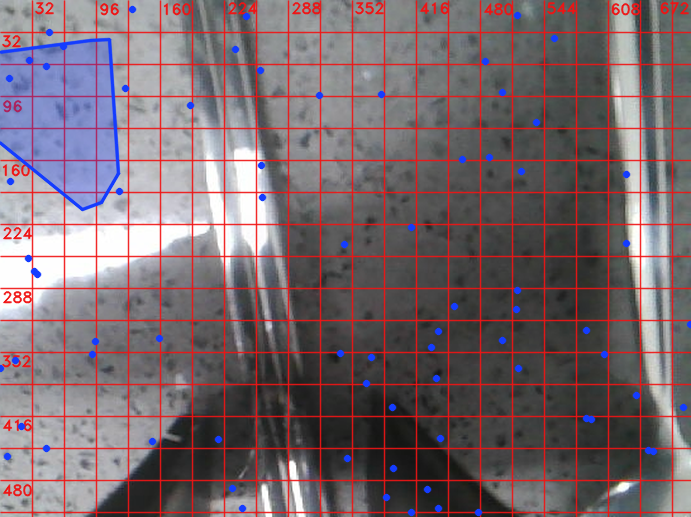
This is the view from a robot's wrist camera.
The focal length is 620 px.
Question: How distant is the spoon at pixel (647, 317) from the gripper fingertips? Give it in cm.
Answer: 7.0 cm

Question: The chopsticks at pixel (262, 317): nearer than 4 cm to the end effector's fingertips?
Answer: yes

